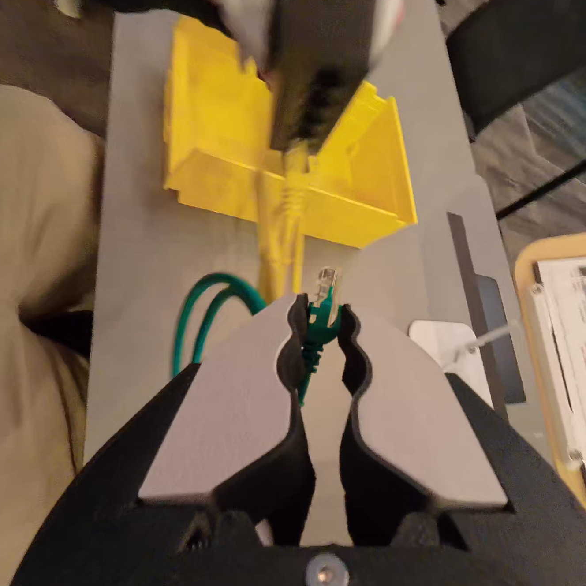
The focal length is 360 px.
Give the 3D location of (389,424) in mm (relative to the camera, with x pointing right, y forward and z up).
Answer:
(22, 72, -29)

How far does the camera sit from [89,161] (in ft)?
1.378

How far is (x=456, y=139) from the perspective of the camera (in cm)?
84.2

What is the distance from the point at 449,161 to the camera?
78.7cm

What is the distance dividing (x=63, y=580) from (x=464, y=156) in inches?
37.88

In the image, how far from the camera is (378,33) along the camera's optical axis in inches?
3.68

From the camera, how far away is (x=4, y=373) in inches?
12.44

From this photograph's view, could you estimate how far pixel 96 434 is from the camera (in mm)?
309

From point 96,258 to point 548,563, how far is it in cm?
45.9

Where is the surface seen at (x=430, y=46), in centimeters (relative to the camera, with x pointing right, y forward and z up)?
(35.8, 94.6, 61.0)

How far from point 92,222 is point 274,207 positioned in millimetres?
320

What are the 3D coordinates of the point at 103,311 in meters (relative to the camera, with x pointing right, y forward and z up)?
(-0.172, 0.351, -0.022)

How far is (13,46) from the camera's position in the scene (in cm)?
119.7

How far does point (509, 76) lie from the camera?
1.106 m

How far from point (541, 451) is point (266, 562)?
748 millimetres

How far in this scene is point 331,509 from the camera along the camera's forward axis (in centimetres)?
36.9
